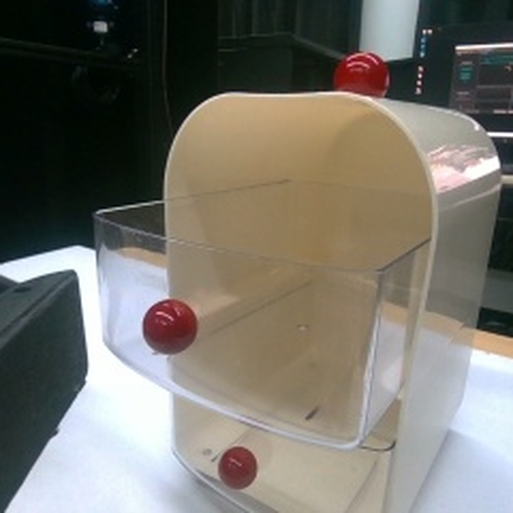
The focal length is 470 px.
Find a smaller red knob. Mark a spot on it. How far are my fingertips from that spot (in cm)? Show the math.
Where the fingertips would meet: at (289, 283), depth ≈ 11.2 cm
Smaller red knob: at (167, 323), depth ≈ 14.4 cm
Forward = object depth - fingertip depth = 14.4 - 11.2 = 3.2 cm
Right of the fingertips ≈ -3.5 cm
Down from the fingertips ≈ 1.4 cm
Straight-line distance = sqrt(forward^2 + right^2 + down^2) = sqrt(3.2^2 + (-3.5)^2 + 1.4^2) = 4.9 cm
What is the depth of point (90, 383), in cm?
36.6
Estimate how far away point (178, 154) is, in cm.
22.2
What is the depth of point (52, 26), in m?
1.275
